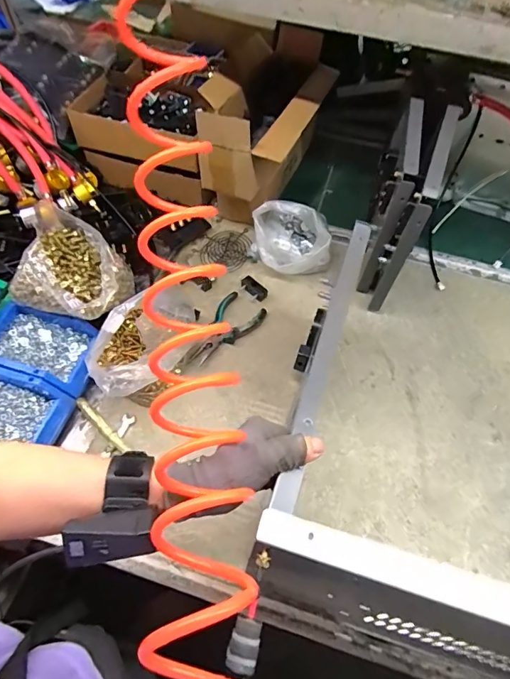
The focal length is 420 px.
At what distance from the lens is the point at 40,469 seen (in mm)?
334

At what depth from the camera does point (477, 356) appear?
0.714 meters

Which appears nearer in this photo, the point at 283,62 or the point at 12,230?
the point at 12,230

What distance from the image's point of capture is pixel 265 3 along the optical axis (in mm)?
574

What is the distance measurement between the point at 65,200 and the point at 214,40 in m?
0.738

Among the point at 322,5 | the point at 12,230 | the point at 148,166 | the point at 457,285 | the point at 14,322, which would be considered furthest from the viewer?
the point at 457,285

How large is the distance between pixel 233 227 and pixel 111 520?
647 millimetres

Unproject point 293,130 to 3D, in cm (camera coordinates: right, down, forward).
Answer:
(6.4, -34.5, 69.0)

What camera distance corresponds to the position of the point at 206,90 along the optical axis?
2.480 ft

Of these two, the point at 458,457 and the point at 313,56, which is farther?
the point at 313,56

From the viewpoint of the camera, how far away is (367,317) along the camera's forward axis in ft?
2.456

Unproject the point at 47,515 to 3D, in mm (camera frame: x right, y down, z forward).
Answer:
(-162, 137, 328)

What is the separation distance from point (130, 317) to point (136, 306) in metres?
0.047

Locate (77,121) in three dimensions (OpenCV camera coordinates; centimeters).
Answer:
(-33.0, -40.7, 77.9)

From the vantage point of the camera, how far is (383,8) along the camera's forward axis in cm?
53.9

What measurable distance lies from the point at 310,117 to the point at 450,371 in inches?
19.18

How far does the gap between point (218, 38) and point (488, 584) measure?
4.336 ft

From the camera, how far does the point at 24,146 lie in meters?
0.733

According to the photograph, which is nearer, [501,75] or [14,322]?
[14,322]

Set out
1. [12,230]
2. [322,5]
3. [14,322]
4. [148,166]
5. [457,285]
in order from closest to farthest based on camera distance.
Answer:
1. [148,166]
2. [322,5]
3. [14,322]
4. [12,230]
5. [457,285]

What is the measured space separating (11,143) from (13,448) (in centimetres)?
61.6

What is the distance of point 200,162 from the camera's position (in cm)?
71.3

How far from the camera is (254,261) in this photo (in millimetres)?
810
